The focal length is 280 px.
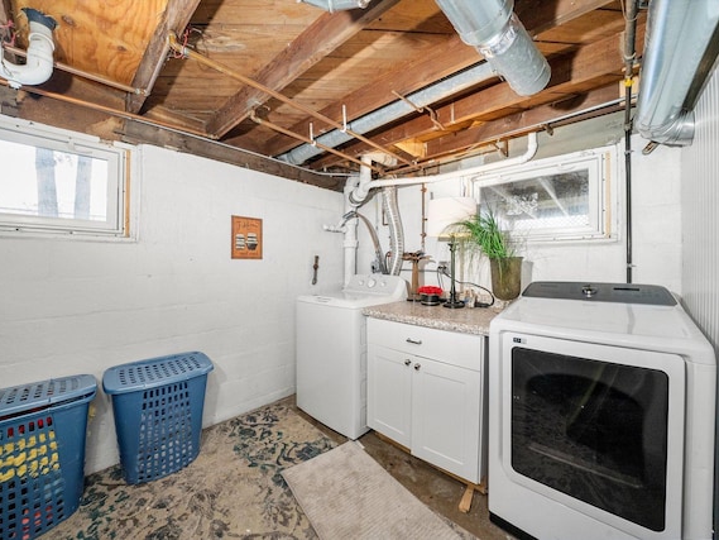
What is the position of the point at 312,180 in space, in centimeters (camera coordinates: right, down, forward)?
(-45, -89, 283)

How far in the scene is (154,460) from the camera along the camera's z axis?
1.65m

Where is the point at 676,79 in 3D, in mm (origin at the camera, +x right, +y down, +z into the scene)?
(1041, -625, 891)

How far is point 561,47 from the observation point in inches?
52.2

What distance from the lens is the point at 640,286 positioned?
4.62ft

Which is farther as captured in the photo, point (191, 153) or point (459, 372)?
point (191, 153)

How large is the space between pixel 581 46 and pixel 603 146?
2.05ft

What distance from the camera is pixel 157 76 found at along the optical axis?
1.49 m

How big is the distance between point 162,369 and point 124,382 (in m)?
0.19

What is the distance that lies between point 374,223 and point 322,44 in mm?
1798

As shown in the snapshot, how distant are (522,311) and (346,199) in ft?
6.80

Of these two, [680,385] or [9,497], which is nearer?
[680,385]

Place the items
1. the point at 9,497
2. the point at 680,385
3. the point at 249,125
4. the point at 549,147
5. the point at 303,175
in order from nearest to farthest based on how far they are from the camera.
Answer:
the point at 680,385, the point at 9,497, the point at 549,147, the point at 249,125, the point at 303,175

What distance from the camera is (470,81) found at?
1379 mm

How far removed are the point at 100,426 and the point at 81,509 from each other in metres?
0.40

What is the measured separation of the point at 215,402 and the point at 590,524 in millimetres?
2265

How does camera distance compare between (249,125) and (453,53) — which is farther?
(249,125)

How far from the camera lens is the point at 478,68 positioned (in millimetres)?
1336

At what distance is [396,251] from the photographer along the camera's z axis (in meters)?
2.58

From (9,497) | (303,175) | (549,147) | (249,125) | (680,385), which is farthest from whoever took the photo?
(303,175)

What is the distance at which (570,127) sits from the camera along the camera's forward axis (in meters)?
1.78

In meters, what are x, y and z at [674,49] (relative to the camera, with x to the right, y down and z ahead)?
(0.90, -0.63, 0.78)

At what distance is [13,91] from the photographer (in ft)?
4.99
